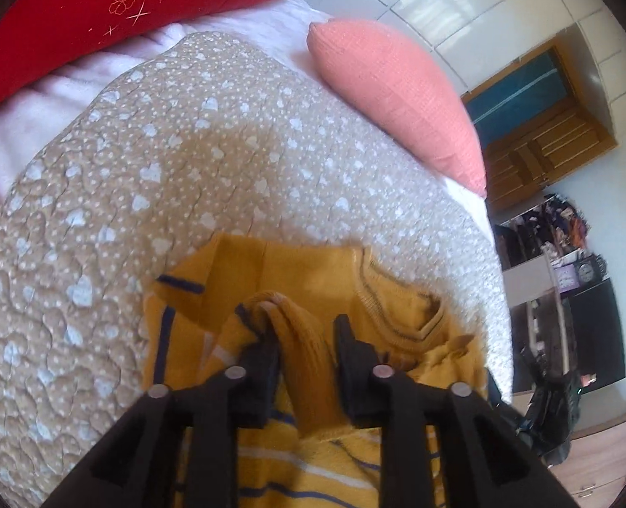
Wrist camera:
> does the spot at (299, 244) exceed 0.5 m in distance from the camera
No
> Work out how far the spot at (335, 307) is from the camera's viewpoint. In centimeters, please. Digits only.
19.5
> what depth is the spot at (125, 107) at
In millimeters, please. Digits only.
142
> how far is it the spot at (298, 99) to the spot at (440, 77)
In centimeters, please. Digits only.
26.8
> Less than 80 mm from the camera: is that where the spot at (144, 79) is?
No
